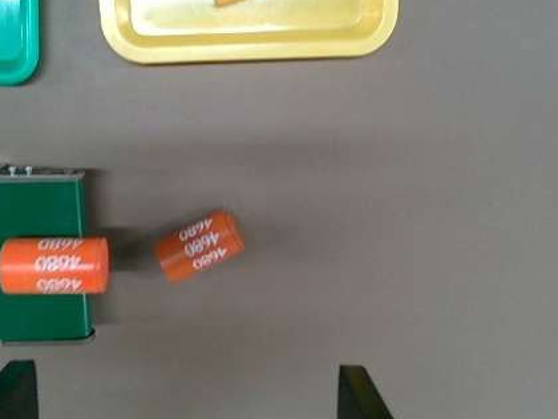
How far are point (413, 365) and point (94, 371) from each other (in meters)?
0.357

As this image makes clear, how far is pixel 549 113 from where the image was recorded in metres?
0.548

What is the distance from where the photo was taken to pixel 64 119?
470 mm

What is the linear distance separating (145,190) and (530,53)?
405 millimetres

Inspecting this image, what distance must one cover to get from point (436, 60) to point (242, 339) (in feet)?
1.150

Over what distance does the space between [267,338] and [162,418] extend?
0.152 meters

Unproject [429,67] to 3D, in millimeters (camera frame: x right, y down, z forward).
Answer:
(146, -139, 514)

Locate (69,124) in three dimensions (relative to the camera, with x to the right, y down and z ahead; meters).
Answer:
(-0.200, -0.081, 0.472)

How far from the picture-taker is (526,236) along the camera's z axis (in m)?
0.584

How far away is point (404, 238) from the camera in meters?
0.561

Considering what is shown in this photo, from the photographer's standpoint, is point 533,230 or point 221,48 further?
point 533,230

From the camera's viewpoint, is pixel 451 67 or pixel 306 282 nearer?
pixel 451 67

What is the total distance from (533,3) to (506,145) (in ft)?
0.456

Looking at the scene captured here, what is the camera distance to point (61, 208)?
1.414 feet

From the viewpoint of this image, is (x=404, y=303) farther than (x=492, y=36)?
Yes

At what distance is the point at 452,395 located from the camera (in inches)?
24.75

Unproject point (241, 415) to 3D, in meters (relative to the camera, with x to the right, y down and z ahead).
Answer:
(-0.044, 0.235, 0.592)

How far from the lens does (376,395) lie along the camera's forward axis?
134mm

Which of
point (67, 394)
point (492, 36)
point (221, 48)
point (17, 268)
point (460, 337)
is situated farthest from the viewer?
point (460, 337)

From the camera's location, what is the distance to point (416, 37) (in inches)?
19.82

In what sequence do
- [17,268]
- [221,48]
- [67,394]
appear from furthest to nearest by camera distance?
1. [67,394]
2. [221,48]
3. [17,268]

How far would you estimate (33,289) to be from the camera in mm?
415
